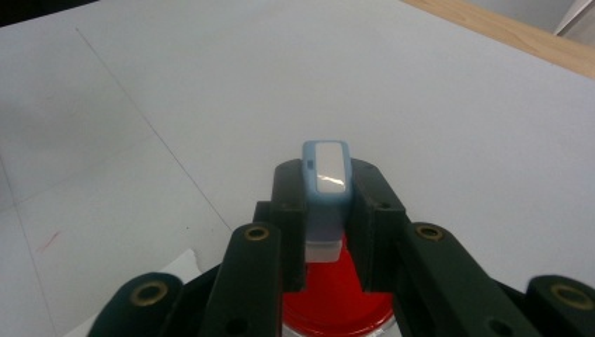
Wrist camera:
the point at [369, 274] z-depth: 8 centimeters
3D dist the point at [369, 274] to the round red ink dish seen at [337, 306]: 7 centimeters
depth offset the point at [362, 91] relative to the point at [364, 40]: -5 centimeters
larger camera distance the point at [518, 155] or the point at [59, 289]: the point at [518, 155]
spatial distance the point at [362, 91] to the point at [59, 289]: 23 centimeters
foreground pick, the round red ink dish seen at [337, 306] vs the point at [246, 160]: the round red ink dish seen at [337, 306]
